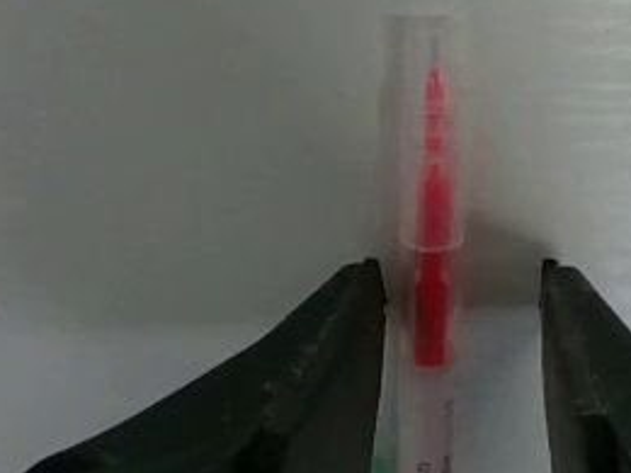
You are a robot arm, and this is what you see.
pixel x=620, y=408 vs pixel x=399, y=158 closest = pixel x=620, y=408
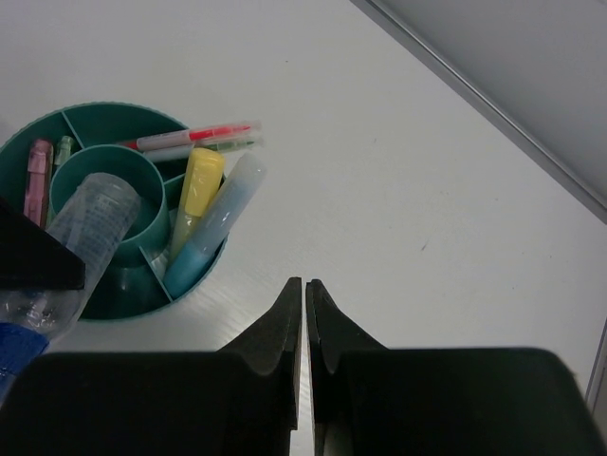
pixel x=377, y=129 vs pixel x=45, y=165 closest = pixel x=45, y=165
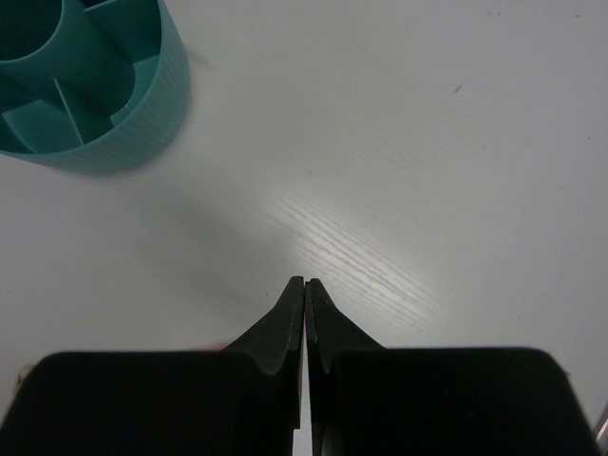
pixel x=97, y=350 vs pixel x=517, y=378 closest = pixel x=517, y=378
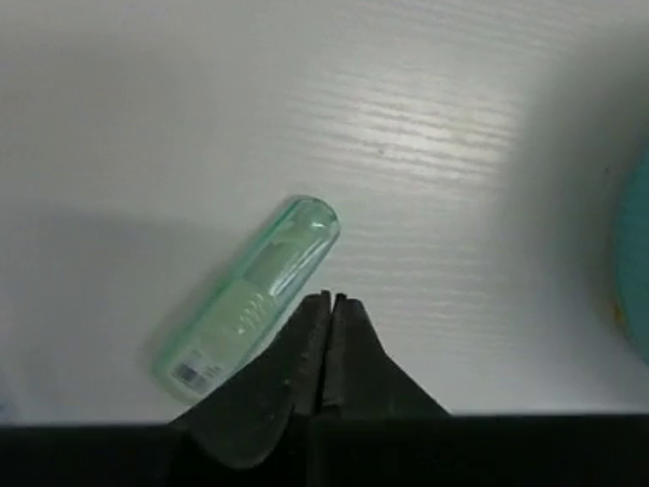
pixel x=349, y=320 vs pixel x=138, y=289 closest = pixel x=349, y=320
